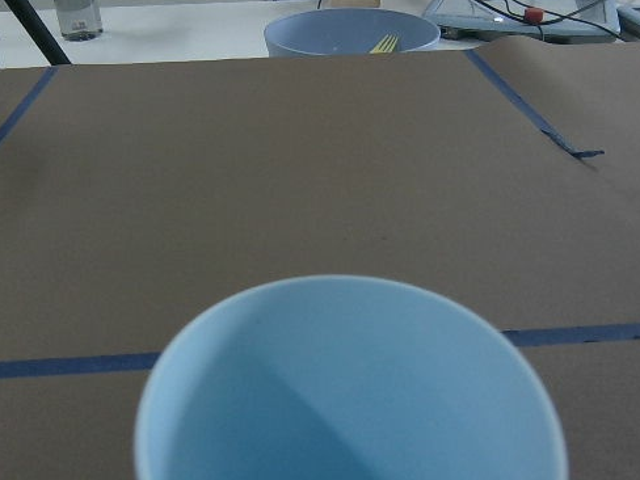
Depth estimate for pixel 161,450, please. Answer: 14.0 cm
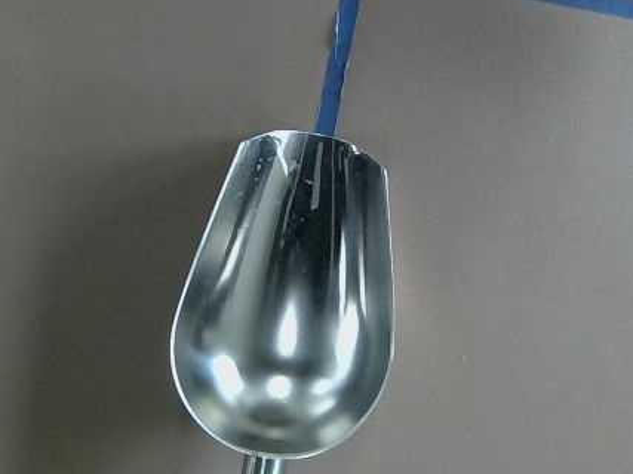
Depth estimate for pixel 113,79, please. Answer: 33.8 cm
